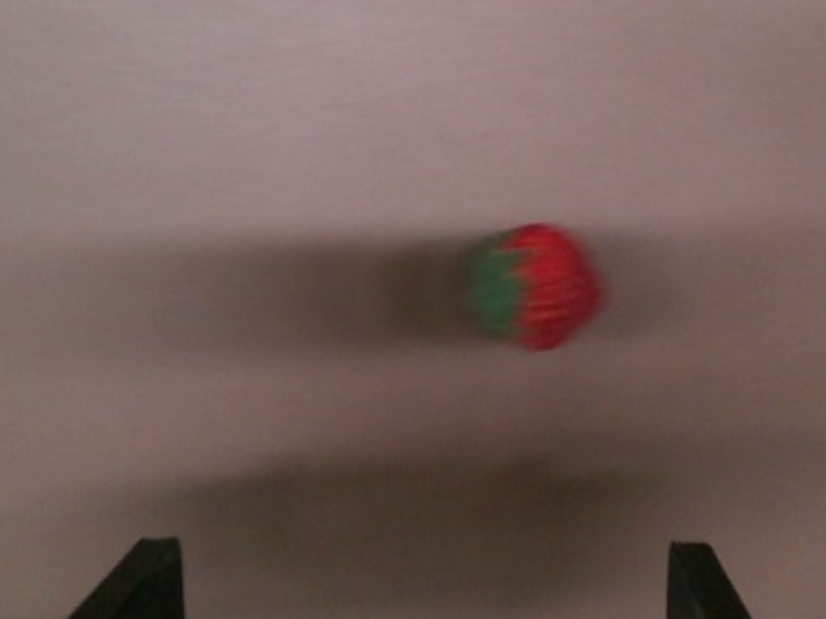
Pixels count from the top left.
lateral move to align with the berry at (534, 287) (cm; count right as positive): 2.3
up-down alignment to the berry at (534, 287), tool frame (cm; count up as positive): 5.0
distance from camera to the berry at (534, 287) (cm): 19.4
